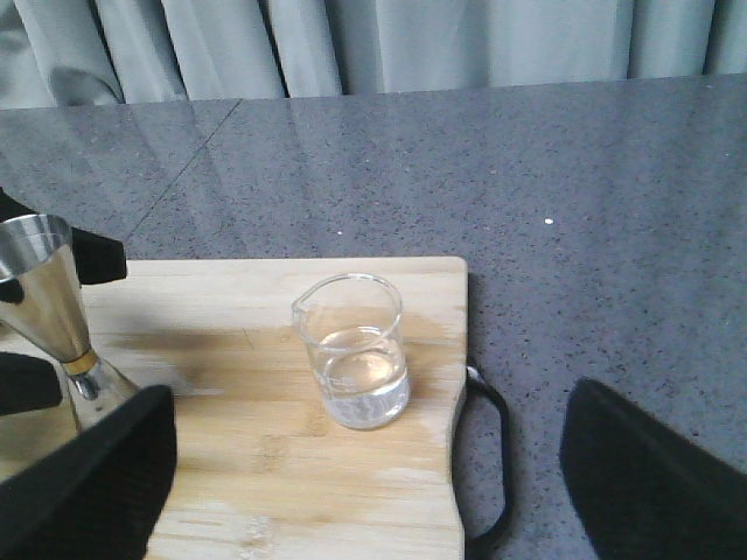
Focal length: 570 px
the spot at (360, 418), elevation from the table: 3 centimeters
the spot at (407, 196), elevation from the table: 0 centimeters
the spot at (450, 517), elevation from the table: 2 centimeters
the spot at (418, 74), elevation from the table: 2 centimeters
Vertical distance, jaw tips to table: 15 centimeters
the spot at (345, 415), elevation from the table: 3 centimeters
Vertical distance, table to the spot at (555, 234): 0 centimeters
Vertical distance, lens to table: 25 centimeters
